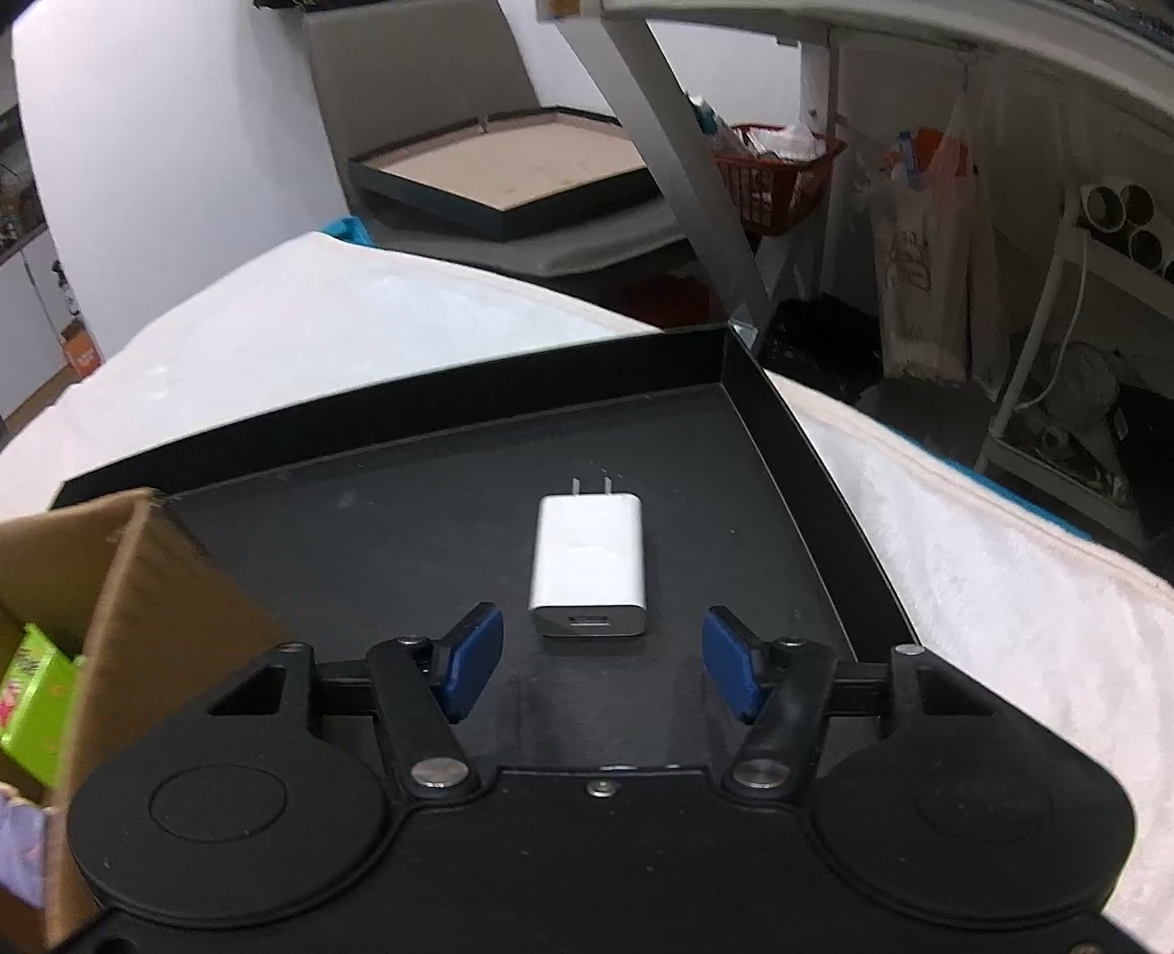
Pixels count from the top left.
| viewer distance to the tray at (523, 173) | 612mm |
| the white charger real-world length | 50mm |
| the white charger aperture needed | 36mm |
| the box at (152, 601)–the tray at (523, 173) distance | 669mm |
